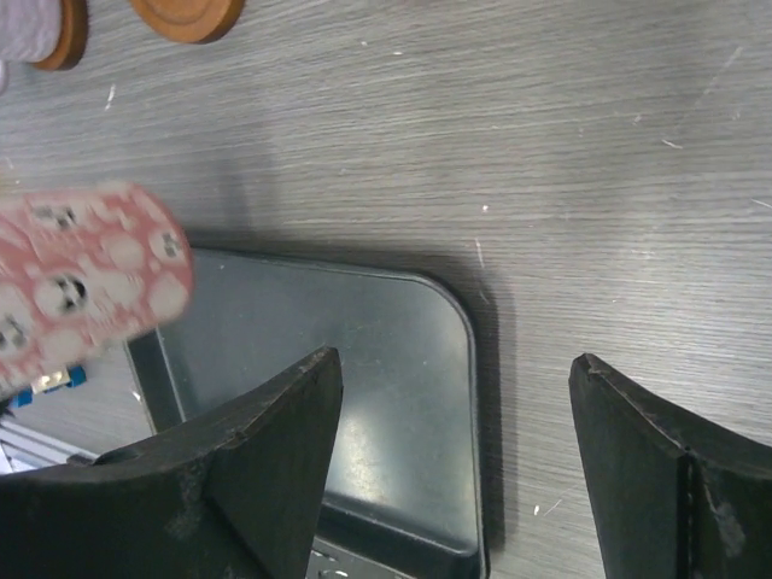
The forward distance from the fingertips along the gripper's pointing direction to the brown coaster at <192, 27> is 24.1 centimetres.
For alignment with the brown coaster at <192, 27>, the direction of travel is left.
